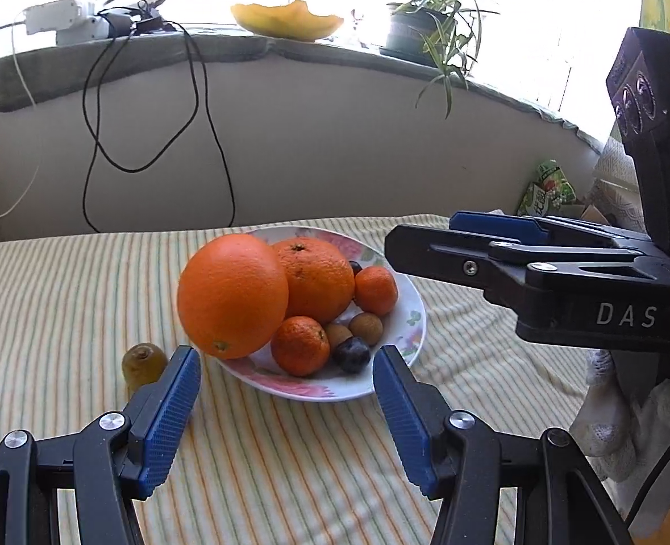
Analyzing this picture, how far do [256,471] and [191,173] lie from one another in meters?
0.442

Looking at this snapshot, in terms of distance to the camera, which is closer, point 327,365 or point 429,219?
point 327,365

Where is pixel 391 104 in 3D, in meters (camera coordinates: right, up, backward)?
(0.104, 0.281, -0.540)

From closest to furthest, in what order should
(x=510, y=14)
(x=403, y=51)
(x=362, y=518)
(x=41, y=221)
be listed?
(x=362, y=518), (x=41, y=221), (x=403, y=51), (x=510, y=14)

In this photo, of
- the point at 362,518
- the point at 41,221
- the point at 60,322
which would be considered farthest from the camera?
the point at 41,221

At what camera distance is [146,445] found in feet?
0.215

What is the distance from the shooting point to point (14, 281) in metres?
0.221

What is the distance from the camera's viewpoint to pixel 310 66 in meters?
0.449

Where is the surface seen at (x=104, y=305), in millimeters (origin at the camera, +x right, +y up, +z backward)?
(-184, -29, -236)

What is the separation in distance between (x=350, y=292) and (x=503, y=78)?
174.8cm

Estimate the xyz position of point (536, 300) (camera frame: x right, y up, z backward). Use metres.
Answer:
(0.051, -0.007, -0.077)

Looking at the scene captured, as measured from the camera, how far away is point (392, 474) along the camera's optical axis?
0.626 feet

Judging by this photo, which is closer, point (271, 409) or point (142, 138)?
point (271, 409)

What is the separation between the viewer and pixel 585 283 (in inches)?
2.86

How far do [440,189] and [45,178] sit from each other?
0.738m

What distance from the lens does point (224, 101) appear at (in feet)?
1.422

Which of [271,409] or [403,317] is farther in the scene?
[403,317]

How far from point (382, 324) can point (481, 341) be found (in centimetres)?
11.1

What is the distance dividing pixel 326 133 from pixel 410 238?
455 mm

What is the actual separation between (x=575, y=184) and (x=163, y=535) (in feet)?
4.099

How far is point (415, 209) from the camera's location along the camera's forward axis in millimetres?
720

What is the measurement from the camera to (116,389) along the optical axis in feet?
0.624

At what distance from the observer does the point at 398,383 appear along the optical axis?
0.099 metres
